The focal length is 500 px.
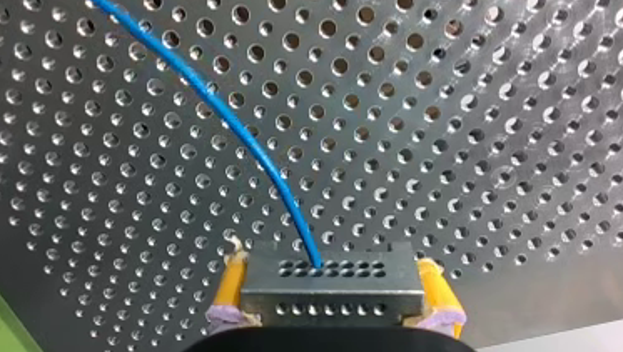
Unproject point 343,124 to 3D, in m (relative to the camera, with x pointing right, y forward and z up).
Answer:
(0.018, 0.285, 0.029)

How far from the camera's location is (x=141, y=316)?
35.8 centimetres

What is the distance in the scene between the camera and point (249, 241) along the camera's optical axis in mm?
322

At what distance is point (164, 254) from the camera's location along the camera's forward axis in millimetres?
332

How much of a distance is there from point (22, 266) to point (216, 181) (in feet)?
0.511

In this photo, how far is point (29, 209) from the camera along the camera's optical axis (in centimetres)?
32.5

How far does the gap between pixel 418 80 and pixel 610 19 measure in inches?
3.79

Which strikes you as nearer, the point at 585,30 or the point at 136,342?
the point at 585,30

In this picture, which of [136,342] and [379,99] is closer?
[379,99]

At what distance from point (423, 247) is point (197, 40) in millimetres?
180

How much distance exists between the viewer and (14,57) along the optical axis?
11.10 inches

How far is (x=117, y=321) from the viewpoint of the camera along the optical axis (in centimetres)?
36.1

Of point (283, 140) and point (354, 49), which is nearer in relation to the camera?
point (354, 49)

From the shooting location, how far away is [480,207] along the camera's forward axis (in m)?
0.298

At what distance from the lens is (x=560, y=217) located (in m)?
0.297

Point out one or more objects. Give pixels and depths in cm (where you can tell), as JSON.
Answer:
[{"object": "connector", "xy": [333, 294], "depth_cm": 11.0}, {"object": "blue cable", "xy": [254, 150]}]

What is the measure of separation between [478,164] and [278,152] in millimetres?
117

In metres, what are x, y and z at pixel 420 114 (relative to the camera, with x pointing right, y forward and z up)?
(0.060, 0.276, 0.034)
